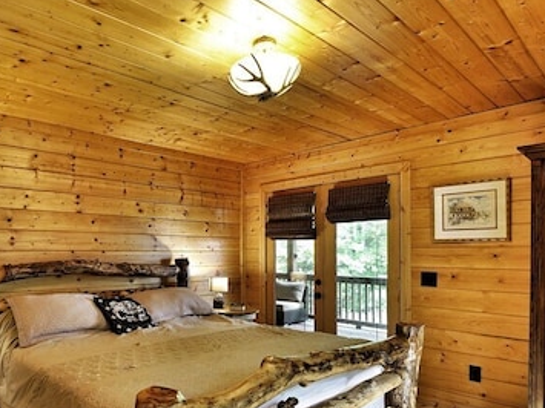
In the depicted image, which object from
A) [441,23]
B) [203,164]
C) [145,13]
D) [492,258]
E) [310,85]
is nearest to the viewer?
[145,13]

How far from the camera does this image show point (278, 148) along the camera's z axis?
4.54 metres

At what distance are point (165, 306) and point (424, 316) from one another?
220 centimetres

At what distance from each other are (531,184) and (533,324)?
2.93 feet

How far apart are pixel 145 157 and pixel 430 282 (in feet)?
9.29

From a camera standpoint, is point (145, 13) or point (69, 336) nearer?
point (145, 13)

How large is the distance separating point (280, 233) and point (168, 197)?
4.21 ft

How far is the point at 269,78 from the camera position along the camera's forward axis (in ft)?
7.73

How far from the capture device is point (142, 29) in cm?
208

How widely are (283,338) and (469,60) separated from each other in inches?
78.0

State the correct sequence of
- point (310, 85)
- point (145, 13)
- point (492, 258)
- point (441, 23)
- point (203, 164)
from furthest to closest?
point (203, 164) → point (492, 258) → point (310, 85) → point (441, 23) → point (145, 13)

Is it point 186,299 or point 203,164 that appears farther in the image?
point 203,164

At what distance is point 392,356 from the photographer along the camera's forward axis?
8.54 ft

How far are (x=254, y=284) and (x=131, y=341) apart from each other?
8.19 feet

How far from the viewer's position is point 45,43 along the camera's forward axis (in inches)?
83.2

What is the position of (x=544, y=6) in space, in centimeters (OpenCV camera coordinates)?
(116, -85, 227)

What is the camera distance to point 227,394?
4.92ft

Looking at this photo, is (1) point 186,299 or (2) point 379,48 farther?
(1) point 186,299

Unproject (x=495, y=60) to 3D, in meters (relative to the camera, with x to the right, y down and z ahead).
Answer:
(1.21, -0.79, 2.82)

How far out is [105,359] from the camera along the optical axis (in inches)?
82.7

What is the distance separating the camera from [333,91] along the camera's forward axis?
308cm

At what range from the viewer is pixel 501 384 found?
136 inches

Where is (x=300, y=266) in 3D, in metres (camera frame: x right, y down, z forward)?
(0.26, 0.68, 4.65)
